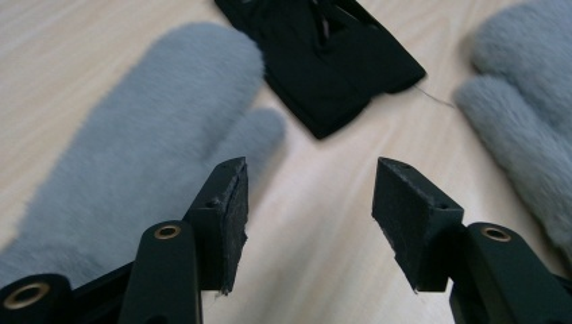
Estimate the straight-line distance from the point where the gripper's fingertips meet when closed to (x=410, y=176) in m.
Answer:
0.039

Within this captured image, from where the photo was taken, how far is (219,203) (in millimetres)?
73

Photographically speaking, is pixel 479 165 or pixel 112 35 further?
pixel 112 35

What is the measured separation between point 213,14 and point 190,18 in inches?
0.77

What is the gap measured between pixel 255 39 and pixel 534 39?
0.180 meters

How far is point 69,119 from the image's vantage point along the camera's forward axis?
0.654ft

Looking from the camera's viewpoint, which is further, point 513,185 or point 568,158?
point 513,185

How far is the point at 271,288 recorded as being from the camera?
0.483 ft

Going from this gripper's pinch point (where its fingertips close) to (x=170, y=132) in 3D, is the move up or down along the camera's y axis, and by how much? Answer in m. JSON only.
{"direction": "up", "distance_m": 0.023}

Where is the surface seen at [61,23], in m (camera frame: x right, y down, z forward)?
(-0.191, -0.118, 0.247)

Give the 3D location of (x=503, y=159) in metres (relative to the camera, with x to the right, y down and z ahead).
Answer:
(0.127, -0.001, 0.170)

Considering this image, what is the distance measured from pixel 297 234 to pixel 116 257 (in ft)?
0.282

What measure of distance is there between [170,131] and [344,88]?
11.0 centimetres

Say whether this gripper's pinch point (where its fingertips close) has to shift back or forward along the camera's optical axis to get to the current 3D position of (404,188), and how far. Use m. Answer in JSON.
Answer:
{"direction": "back", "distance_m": 0.030}

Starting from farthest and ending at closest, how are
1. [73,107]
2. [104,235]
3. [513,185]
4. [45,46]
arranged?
[45,46]
[73,107]
[513,185]
[104,235]

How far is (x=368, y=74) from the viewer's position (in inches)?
7.65

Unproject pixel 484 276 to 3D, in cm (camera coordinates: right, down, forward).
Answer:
(3.9, 2.3, 5.8)

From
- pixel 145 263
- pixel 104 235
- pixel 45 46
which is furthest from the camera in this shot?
pixel 45 46

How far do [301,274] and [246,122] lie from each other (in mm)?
91

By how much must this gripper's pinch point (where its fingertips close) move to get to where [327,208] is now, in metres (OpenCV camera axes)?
(0.014, 0.019, 0.052)

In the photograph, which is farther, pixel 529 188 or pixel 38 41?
pixel 38 41

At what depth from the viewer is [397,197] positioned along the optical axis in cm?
8.8

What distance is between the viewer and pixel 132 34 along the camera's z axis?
23.9 cm

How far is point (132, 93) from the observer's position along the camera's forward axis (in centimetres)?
17.3

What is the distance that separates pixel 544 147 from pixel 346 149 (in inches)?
4.12

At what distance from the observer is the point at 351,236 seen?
0.519 feet

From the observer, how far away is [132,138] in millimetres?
158
